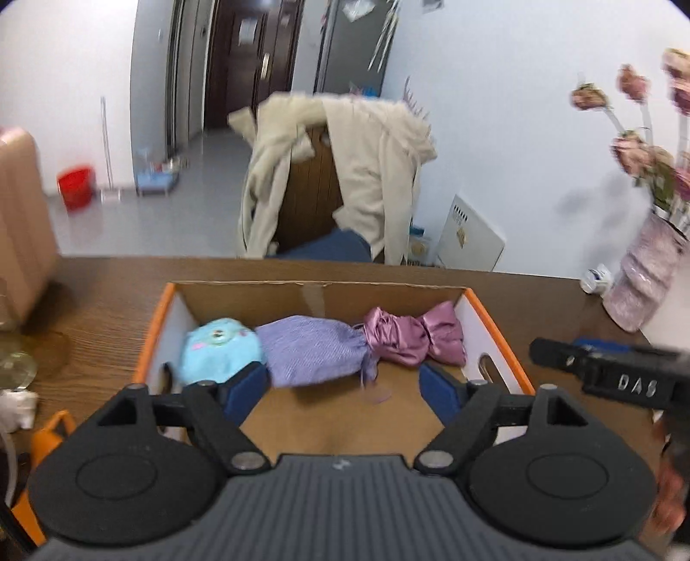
Is the camera more than 6 inches away from the desk seen at (x=99, y=311)? Answer yes or no. If something is missing from the image, reply n/a. yes
